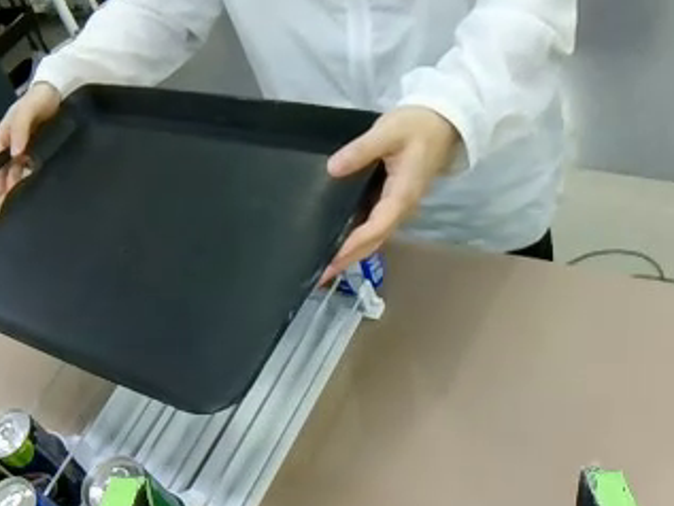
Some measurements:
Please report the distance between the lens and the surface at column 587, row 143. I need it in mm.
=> 2091 millimeters from the camera.
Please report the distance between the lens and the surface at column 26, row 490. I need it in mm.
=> 547 millimeters from the camera.
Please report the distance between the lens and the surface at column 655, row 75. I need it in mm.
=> 2216 millimeters from the camera.
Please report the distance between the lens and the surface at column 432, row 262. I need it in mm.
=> 775 millimeters from the camera.
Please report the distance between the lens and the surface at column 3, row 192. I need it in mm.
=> 719 millimeters from the camera.
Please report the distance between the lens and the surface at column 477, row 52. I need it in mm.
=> 591 millimeters from the camera.
